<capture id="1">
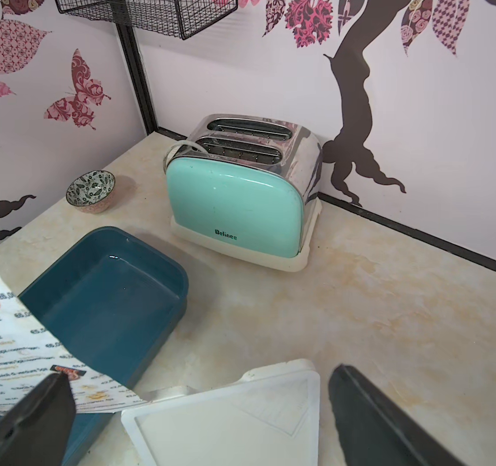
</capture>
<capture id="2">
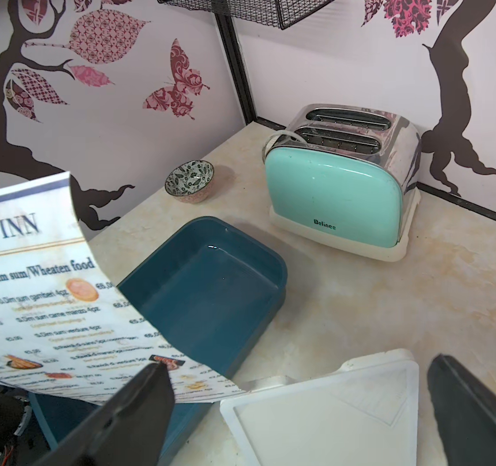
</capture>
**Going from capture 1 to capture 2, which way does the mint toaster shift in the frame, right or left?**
right

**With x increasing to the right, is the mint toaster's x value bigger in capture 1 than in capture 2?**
no

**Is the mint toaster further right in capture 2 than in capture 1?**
yes

